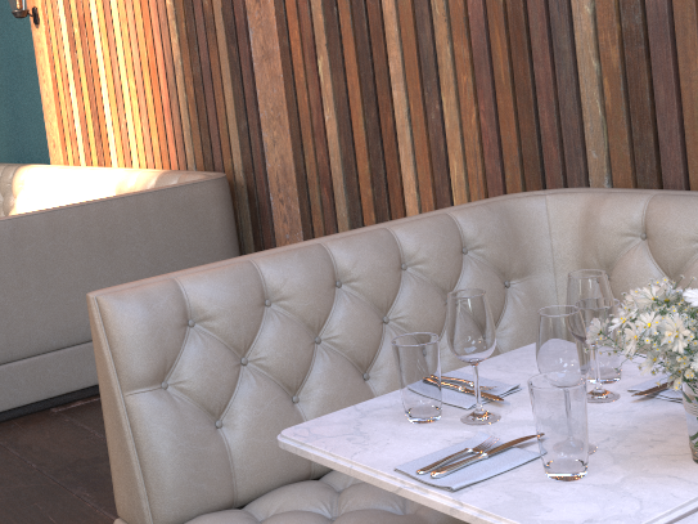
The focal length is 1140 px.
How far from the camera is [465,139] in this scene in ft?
13.8

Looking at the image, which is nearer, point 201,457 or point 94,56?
point 201,457

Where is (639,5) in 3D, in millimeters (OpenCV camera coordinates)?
(879, -777, 3477)

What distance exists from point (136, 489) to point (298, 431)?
78cm

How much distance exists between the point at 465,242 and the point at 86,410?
2.11 m

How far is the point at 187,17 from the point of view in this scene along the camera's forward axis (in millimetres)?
5678

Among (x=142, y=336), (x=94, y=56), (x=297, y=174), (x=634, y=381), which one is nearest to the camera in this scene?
(x=634, y=381)

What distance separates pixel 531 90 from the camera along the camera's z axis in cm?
391

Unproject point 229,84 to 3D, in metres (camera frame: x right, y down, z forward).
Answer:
(-0.58, -0.86, 5.48)

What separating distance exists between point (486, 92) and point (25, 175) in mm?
4322

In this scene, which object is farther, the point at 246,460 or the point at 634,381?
the point at 246,460

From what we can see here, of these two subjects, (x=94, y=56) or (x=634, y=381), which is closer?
(x=634, y=381)

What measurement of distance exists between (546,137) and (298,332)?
1.29 meters

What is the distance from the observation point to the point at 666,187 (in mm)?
3554

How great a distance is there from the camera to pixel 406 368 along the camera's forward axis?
2.20 metres

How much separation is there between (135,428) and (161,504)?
19cm

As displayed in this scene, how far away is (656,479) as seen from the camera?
1.87m

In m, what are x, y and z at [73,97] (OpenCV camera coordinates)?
(-1.74, -1.04, 7.02)

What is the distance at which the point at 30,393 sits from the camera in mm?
4846

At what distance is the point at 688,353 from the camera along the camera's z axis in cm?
182

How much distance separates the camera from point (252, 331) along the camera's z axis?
119 inches

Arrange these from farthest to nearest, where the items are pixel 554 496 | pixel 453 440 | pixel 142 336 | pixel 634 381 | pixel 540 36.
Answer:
pixel 540 36 → pixel 142 336 → pixel 634 381 → pixel 453 440 → pixel 554 496

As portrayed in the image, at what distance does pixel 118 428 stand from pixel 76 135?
457 cm
